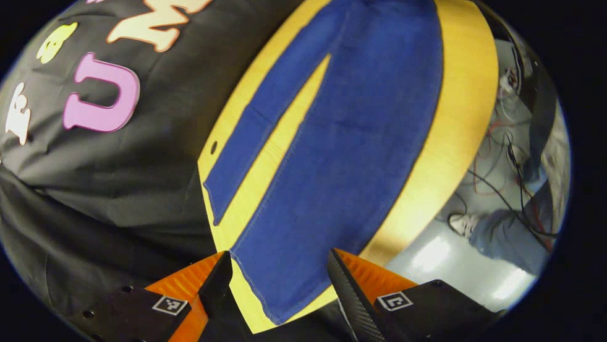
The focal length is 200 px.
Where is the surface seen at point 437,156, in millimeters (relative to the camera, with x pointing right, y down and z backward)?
(144, -17, -177)

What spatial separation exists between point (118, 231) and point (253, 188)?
798 mm

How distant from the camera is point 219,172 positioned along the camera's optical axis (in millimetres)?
578

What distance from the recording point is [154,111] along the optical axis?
0.603 m

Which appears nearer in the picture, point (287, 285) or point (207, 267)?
point (207, 267)

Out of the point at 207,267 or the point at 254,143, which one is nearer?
the point at 207,267

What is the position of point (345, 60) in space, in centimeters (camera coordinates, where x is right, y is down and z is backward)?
(8.7, -23.4, -31.6)

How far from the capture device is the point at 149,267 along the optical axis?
500 mm

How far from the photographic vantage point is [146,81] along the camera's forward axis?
522mm

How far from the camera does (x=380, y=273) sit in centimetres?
10.0

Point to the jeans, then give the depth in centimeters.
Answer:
(356, 133), 26.1 centimeters

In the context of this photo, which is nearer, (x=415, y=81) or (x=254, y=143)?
(x=415, y=81)

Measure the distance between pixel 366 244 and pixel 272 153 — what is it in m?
0.277

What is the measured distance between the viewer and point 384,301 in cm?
6.6

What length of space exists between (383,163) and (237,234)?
0.345 meters

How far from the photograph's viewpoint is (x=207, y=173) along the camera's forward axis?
0.669 m

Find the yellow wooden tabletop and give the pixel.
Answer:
(465, 102)

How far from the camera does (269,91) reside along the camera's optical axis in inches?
19.57

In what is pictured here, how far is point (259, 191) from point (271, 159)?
0.251 ft
